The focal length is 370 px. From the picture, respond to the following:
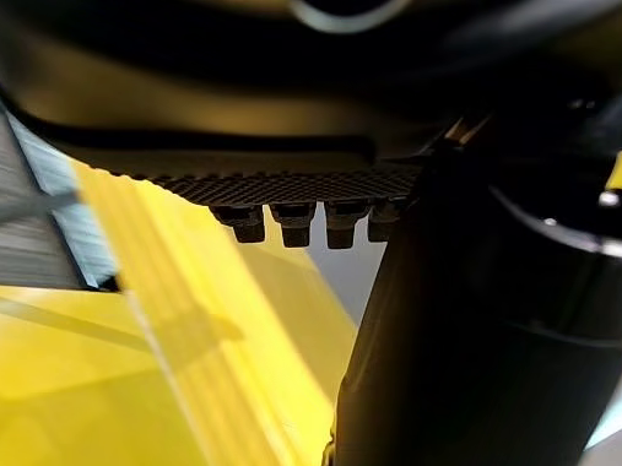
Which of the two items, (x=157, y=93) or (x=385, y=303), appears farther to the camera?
(x=385, y=303)

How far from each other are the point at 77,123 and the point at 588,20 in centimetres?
7.6

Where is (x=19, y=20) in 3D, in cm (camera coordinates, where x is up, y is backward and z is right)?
(2.7, -4.8, -3.7)

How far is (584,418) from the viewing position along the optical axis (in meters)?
0.067

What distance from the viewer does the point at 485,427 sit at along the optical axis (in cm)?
6.9

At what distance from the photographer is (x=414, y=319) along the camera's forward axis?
7.1cm

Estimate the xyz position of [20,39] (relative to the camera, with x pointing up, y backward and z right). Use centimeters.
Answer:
(2.6, -5.0, -3.9)

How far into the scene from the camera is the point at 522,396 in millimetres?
66

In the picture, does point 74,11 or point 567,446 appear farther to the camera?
point 567,446

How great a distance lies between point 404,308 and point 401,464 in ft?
0.113

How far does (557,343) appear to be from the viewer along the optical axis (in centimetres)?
6.2

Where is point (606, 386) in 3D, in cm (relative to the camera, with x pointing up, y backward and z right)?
(-2.8, -6.6, 5.3)

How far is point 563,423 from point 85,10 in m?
0.100

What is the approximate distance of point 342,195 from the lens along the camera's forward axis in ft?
0.290

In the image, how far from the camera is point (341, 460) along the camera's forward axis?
93 mm

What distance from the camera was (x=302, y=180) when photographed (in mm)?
80

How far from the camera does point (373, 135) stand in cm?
6.1

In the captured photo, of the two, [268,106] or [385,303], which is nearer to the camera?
[268,106]

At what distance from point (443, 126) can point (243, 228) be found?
85 millimetres

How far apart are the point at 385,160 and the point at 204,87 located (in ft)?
0.106
